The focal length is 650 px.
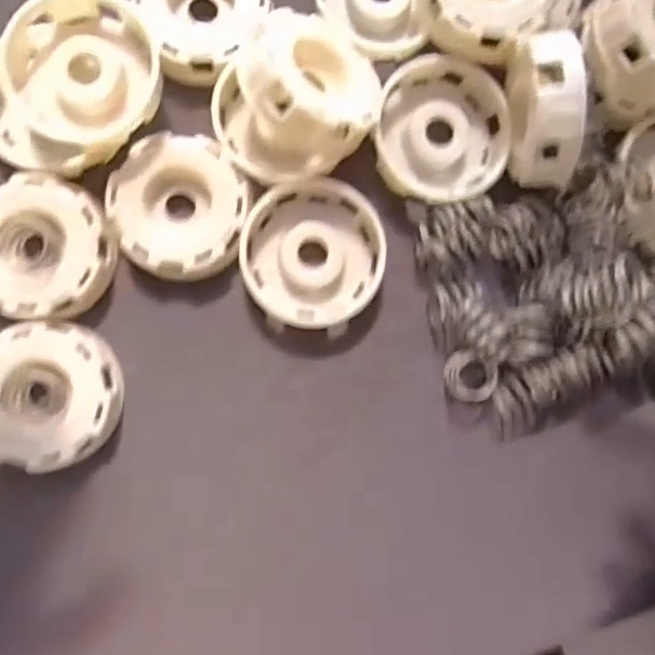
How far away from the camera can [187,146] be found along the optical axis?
0.307 meters

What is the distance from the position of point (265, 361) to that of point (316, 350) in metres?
0.026

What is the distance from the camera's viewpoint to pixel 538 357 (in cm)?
31.2

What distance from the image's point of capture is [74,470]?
1.026 ft

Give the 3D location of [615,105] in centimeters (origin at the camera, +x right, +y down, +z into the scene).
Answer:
(14.3, -11.0, 32.5)

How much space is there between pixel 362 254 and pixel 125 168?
0.394 ft

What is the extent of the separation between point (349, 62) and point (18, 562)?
0.933 feet

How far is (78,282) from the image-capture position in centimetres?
30.1

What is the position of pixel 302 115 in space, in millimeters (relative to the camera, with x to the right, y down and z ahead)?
(-11, -91, 278)

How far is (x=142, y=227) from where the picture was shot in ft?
1.011

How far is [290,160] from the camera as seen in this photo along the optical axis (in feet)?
1.086

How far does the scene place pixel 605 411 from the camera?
33.5 centimetres

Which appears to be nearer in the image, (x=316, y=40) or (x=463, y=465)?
(x=316, y=40)

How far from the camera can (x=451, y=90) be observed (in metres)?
0.336

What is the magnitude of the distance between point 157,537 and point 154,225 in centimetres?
15.0

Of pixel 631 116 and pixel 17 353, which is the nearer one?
pixel 17 353

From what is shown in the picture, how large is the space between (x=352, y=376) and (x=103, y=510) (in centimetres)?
13.6

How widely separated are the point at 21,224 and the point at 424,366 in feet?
0.668

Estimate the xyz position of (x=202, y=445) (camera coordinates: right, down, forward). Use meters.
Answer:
(-0.061, 0.058, 0.320)

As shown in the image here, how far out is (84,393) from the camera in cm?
29.7
